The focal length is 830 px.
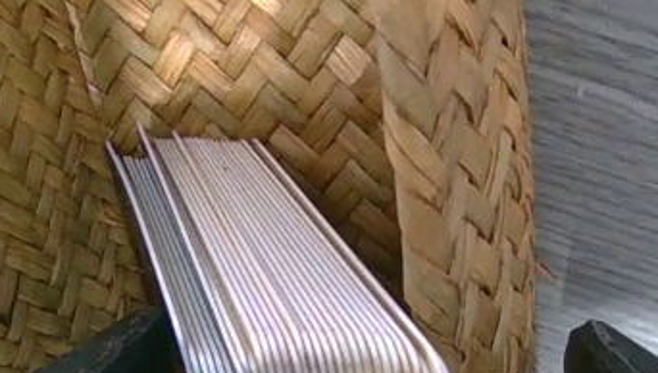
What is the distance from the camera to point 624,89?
135 millimetres

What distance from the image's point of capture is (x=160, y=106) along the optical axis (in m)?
0.163

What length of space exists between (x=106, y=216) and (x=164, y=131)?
0.020 m

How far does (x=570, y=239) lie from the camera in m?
0.149

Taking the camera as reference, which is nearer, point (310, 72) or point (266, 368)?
point (266, 368)

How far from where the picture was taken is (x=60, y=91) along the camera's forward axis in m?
0.156

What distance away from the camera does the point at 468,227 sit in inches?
4.16

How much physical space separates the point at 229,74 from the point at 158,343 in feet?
0.166

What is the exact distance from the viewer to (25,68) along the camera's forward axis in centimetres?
14.9

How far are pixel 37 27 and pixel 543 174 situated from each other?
3.66 inches

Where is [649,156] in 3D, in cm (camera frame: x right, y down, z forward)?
(5.4, -0.5, 13.8)

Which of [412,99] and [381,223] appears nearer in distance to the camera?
[412,99]

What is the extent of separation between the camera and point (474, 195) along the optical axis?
0.349 feet

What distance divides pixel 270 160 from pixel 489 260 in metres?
0.054

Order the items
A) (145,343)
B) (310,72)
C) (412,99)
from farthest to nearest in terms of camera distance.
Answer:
(310,72) > (145,343) > (412,99)

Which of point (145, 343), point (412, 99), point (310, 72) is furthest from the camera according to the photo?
point (310, 72)

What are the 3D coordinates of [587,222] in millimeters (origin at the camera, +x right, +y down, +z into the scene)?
(46, 6, 146)

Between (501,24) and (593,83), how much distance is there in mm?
33

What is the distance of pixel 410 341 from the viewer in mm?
105

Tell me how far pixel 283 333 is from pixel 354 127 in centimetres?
5.1

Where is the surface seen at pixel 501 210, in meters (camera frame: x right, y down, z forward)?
(0.024, 0.003, 0.112)

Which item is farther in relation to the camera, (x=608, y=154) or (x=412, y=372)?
(x=608, y=154)

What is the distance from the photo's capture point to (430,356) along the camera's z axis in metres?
0.103
